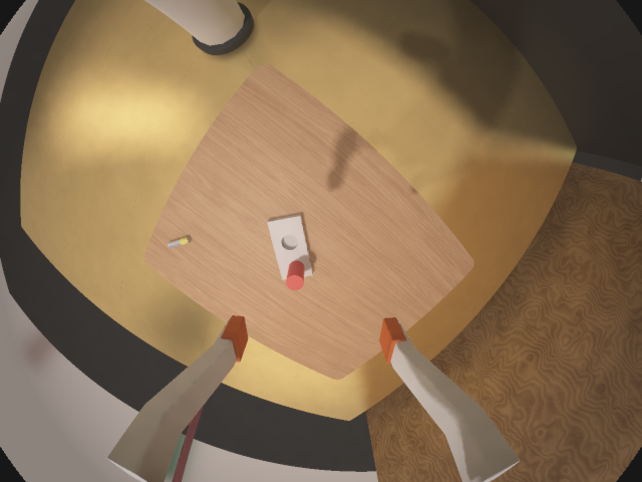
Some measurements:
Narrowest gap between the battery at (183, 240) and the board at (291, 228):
13.6 cm
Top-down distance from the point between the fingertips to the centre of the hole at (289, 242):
3.9 cm
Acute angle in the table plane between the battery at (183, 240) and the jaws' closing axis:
14 degrees
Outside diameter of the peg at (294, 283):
2.4 cm
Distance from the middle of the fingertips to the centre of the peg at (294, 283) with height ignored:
6.7 cm
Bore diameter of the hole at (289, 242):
2.4 cm
